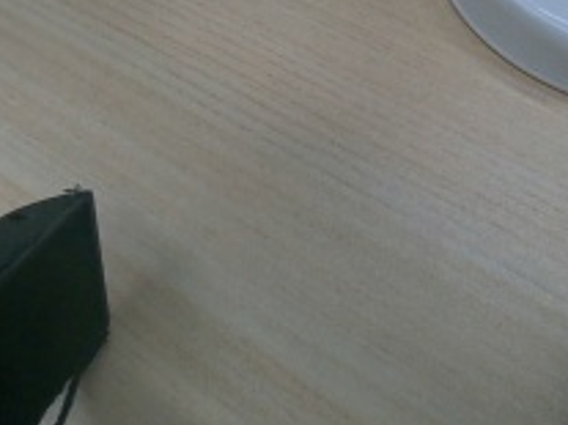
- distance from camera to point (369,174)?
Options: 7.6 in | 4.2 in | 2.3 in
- 4.2 in
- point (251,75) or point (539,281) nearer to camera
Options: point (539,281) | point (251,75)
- point (539,281)
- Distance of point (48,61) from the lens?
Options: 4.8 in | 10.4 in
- 4.8 in
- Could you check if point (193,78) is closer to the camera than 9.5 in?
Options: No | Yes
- Yes
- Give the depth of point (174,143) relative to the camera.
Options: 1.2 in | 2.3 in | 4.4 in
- 4.4 in
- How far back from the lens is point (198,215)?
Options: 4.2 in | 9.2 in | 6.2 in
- 4.2 in
